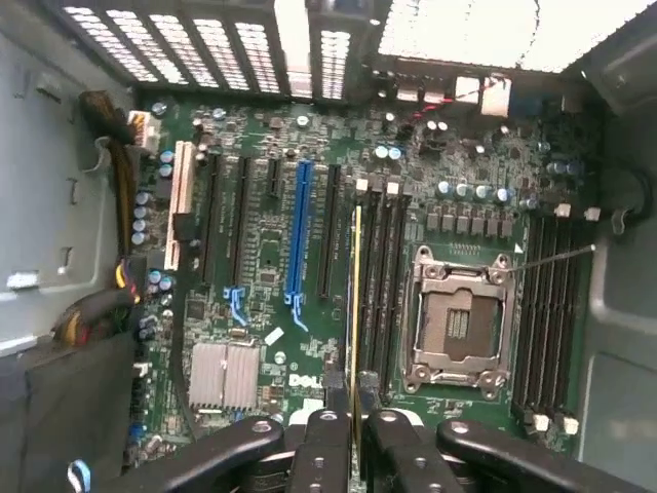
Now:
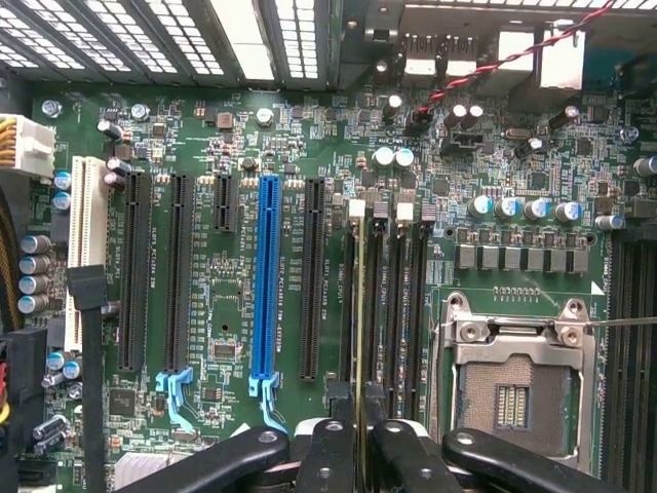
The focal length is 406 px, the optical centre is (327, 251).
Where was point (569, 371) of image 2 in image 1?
[496, 301]
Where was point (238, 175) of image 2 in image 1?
[283, 159]
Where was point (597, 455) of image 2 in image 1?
[513, 358]
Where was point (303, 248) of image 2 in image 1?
[324, 210]
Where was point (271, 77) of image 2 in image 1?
[309, 96]
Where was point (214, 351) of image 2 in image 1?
[260, 277]
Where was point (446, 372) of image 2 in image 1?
[415, 298]
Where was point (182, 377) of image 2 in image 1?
[239, 291]
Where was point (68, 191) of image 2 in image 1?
[170, 164]
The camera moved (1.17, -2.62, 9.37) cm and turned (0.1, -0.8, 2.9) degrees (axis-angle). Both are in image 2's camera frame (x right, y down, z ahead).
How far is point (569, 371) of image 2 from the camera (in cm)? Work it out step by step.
Same point in image 1: (496, 301)
Lens distortion: small
With the camera's turn undone = (496, 301) rotated by (-0.1, 0.8, -2.9) degrees = (505, 293)
Parallax in y = 293 - 371 = -78 px
Pixels from centre = 293 - 251 = 42 px
Depth = (focal length * move down - pixels from centre * move ahead) / parallax = (406 * (-2.62) - 42 * 9.37) / (-78) = (-1063.72 - 393.54) / (-78) = -1457.26 / (-78) = 18.7 cm
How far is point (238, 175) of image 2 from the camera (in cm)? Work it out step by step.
Same point in image 1: (283, 159)
Lens distortion: small
With the camera's turn undone = (283, 159) rotated by (-0.1, 0.8, -2.9) degrees = (284, 162)
Parallax in x = 284 - 238 = 46 px
Pixels from centre = 284 - 327 = -43 px
Depth = (focal length * move right - pixels from centre * move ahead) / parallax = (406 * 1.17 - (-43) * 9.37) / 46 = (475.02 - (-402.91)) / 46 = 877.93 / 46 = 19.1 cm
